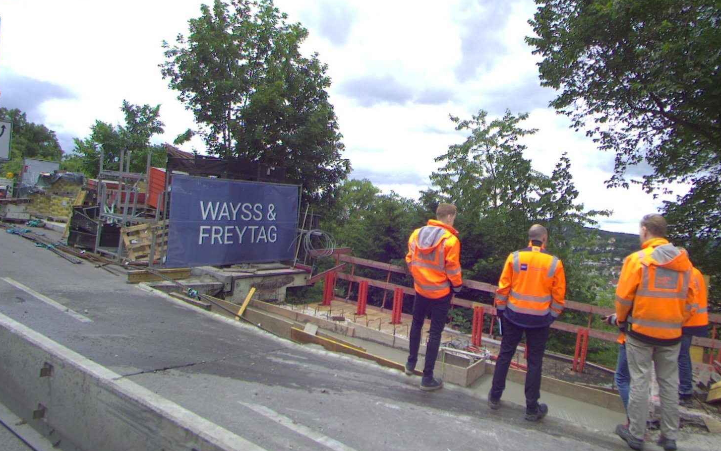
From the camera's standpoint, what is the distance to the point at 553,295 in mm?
4403

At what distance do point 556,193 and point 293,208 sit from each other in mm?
6299

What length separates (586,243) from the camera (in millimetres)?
17256

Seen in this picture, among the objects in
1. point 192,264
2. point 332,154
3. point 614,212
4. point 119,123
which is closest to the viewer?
point 192,264

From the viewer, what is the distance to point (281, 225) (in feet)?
39.0

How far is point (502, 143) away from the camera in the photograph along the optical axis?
46.0 ft

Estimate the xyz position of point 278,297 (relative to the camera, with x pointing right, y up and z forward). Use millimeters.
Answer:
(-1838, -1576, 11236)

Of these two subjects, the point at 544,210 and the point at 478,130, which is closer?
the point at 544,210

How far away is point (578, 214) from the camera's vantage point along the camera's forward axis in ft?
48.1

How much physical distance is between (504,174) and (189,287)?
9.08 metres

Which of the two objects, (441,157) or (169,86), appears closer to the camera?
(441,157)

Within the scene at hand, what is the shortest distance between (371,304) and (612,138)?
7630 millimetres

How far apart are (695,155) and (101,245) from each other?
629 inches

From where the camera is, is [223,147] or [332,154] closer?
[332,154]

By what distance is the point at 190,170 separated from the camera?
11820 mm

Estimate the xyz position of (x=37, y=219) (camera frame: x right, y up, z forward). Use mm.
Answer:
(-10925, 207, 17433)

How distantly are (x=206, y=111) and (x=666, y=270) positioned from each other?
16.0m

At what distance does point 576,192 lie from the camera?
420 inches

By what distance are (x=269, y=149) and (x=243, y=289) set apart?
23.2 feet

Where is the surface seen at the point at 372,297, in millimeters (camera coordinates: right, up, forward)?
(358, -2047, 14326)

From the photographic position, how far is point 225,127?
1802 cm

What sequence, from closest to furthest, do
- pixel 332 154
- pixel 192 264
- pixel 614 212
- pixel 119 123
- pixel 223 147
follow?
pixel 192 264, pixel 614 212, pixel 332 154, pixel 223 147, pixel 119 123

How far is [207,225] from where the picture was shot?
10.4 m
